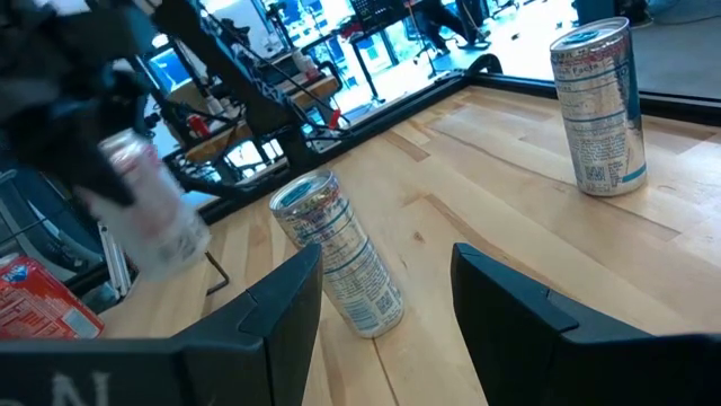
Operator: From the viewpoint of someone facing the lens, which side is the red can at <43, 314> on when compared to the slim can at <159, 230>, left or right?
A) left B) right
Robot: B
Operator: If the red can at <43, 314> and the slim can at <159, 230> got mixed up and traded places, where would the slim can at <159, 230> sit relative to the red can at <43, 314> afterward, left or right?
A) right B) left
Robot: B
